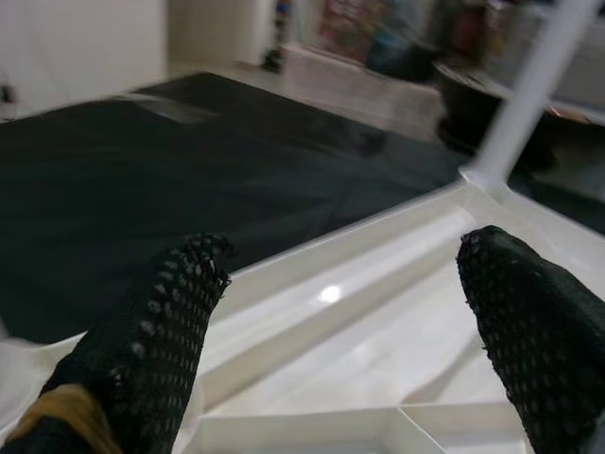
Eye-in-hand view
### Is the spot at (256, 386) in front of the spot at (139, 346), as seen from the camera? Reply YES or NO.
NO.

### Estimate depth: the spot at (342, 341).
~0.249 metres.

### Judge whether the spot at (561, 351) lies more than 0.13 metres away from the camera. Reply YES or NO.
NO.

### the spot at (95, 407) vs the spot at (325, 324), which is further away
The spot at (325, 324).

### How far from the camera would you say the spot at (571, 174) is?
~0.825 metres.

### Distance of the spot at (342, 341) relative to the spot at (325, 324)?
~0.016 metres.

